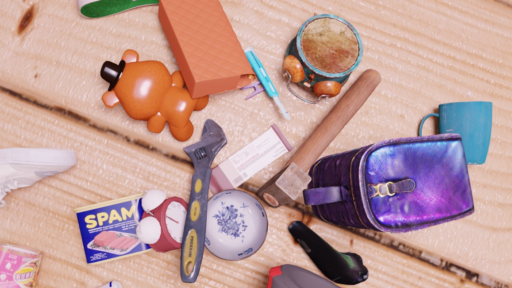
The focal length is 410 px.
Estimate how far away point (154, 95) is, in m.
0.610
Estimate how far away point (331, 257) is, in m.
0.659
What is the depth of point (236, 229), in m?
0.652
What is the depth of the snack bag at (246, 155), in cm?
69.9
